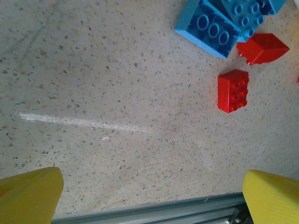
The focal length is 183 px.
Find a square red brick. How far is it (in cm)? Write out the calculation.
Position in the image: (232, 91)
Edges: (233, 70), (233, 111)
Size in pixels = 111 - 70 = 41 px
Physical size ≈ 5.3 cm
Distance = focal length × physical size / size in pixels = 183 × 5.3 / 41 = 23.7 cm
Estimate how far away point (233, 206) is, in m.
0.411
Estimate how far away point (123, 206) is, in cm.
25.4
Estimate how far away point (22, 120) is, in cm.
15.6
